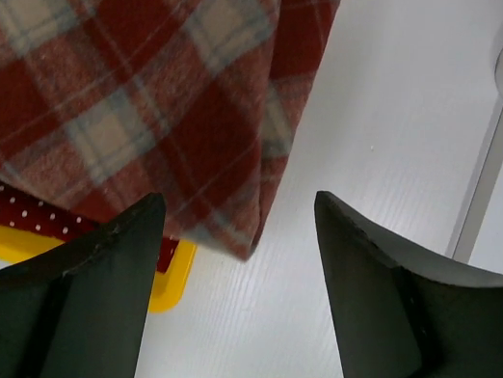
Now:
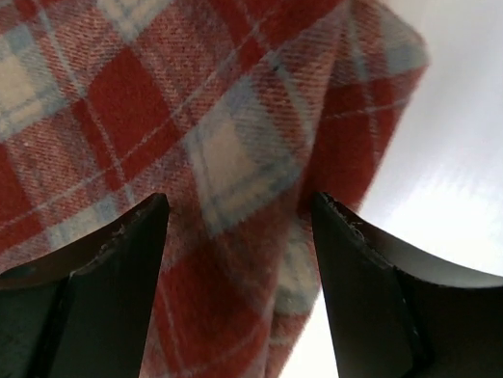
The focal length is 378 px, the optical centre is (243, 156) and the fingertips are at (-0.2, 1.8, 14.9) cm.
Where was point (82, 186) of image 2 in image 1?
[95, 85]
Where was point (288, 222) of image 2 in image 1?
[267, 70]
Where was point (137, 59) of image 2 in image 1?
out of view
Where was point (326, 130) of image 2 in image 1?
[285, 16]
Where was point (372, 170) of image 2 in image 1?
[320, 48]
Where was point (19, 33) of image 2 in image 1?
out of view
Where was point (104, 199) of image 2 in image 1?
[116, 91]
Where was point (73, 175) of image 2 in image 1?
[86, 78]
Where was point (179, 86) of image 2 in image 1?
out of view
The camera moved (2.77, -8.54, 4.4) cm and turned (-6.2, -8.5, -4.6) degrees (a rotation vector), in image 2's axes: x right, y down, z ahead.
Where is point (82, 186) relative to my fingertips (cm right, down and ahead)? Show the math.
Same point in image 1: (95, 85)
Lens distortion: small
Without the rotation = (95, 85) rotated by (6.2, 8.5, 4.6) degrees = (161, 36)
Disparity in y = 36 - 186 = -150 px
Pixels from centre = 36 - 156 = -120 px
Depth = (focal length × move down - pixels from centre × move ahead) / disparity = (378 × (-8.54) - (-120) × 4.4) / (-150) = (-3228.12 - (-528)) / (-150) = -2700.12 / (-150) = 18.0 cm
Right of the camera = (x - centre x) × depth / focal length = (82 - 243) × 18.0 / 378 = -7.7 cm
Down from the camera = (y - centre y) × depth / focal length = (186 - 156) × 18.0 / 378 = 1.4 cm
Offset = (right, down, depth) - fingertips = (-7.7, 1.4, 18.0) - (-0.2, 1.8, 14.9) = (-7.5, -0.4, 3.1) cm
Between the fingers? no
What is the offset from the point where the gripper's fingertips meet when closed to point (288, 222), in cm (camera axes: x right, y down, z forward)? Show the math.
Same point in image 1: (267, 70)
Lens distortion: small
Without the rotation = (267, 70) rotated by (6.2, 8.5, 4.6) degrees = (335, 28)
Disparity in y = 28 - 222 = -194 px
Pixels from centre = 28 - 156 = -128 px
Depth = (focal length × move down - pixels from centre × move ahead) / disparity = (378 × (-8.54) - (-128) × 4.4) / (-194) = (-3228.12 - (-563.2)) / (-194) = -2664.92 / (-194) = 13.7 cm
Right of the camera = (x - centre x) × depth / focal length = (288 - 243) × 13.7 / 378 = 1.6 cm
Down from the camera = (y - centre y) × depth / focal length = (222 - 156) × 13.7 / 378 = 2.4 cm
Offset = (right, down, depth) - fingertips = (1.6, 2.4, 13.7) - (-0.2, 1.8, 14.9) = (1.8, 0.6, -1.2) cm
Between the fingers? yes
